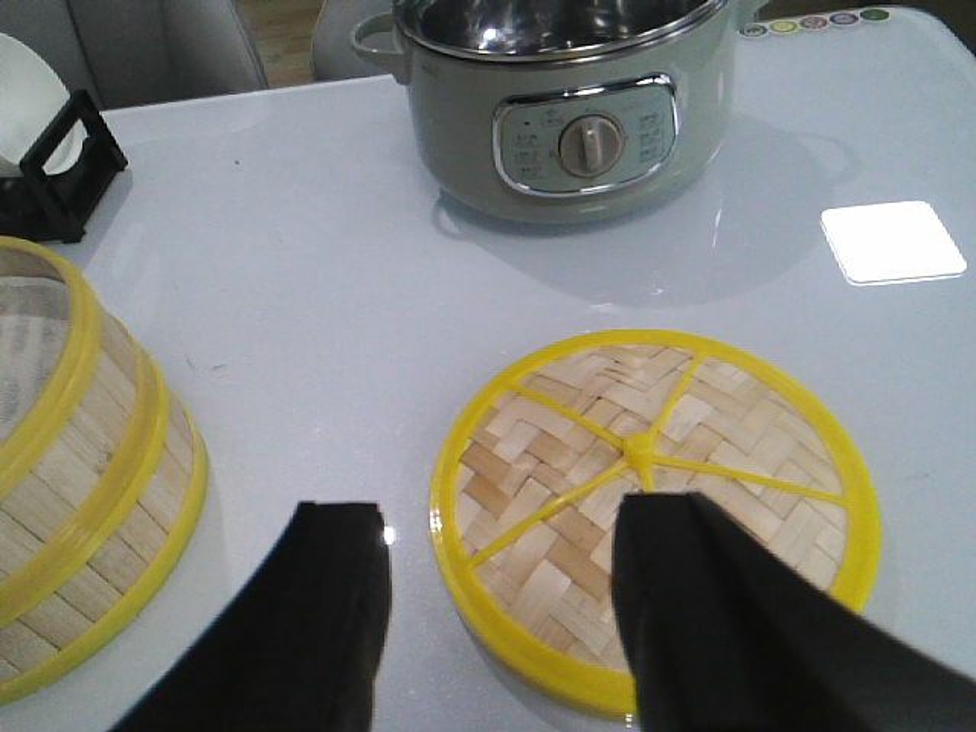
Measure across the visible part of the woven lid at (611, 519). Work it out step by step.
Actual size ~ 21.6 cm
Opposite edges: (453, 594), (832, 416)
Size in the image = sqrt((832 - 453)**2 + (594 - 416)**2) = 419 px
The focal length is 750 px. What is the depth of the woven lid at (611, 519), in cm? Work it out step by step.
Depth = focal length * actual size / size in the image = 750 * 21.6 / 419 = 38.7 cm
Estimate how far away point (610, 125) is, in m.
0.474
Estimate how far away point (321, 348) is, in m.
0.512
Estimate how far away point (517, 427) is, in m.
0.409
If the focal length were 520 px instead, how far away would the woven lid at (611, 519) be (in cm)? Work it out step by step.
Depth = focal length * actual size / size in the image = 520 * 21.6 / 419 = 26.8 cm
